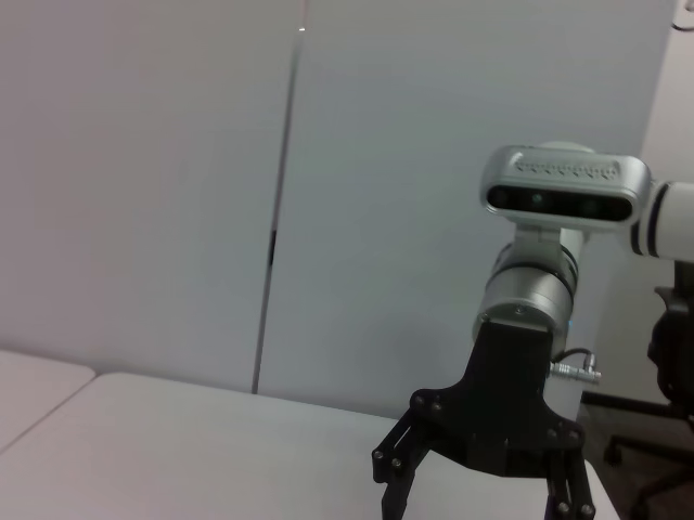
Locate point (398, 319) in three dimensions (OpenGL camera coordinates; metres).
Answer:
(0.071, -0.066, -0.799)

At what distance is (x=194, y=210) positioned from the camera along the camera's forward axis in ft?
2.60

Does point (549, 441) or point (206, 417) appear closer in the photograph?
point (549, 441)

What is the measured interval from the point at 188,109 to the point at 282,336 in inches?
11.47

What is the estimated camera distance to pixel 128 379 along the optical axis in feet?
2.68

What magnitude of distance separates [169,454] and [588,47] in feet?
1.98

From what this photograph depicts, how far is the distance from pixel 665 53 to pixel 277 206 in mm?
451

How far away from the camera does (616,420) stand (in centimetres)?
238.8

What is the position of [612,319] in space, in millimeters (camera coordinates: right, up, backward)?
(949, -192, -2325)

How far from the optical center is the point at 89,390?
774 mm

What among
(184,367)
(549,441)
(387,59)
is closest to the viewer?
(549,441)

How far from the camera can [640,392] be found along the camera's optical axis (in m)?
2.39

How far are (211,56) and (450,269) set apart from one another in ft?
1.20

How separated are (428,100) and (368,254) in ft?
0.62

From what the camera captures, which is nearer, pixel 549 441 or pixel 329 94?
pixel 549 441

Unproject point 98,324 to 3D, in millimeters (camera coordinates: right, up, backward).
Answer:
(-304, -76, -837)

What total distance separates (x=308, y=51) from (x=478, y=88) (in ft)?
0.63

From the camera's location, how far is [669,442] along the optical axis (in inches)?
89.06

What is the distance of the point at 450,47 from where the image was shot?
0.72m

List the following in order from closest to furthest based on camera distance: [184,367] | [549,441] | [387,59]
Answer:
1. [549,441]
2. [387,59]
3. [184,367]

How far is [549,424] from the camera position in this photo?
38.3cm

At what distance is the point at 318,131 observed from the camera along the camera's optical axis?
75.5cm
